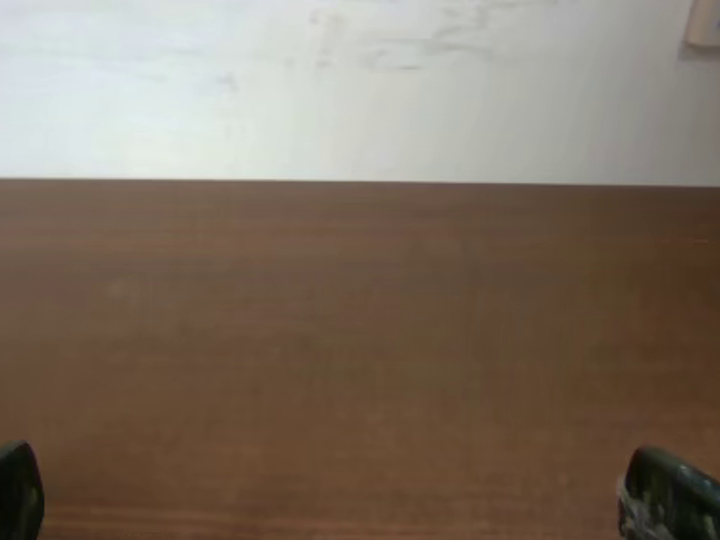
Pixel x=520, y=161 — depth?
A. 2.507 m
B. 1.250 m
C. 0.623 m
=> C
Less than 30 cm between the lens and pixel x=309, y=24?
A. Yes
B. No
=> B
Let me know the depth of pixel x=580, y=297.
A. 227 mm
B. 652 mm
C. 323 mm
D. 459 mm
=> D
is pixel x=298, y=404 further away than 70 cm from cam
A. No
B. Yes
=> A
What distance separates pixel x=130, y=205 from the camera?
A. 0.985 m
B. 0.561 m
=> B
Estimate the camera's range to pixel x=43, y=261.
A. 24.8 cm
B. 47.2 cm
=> B
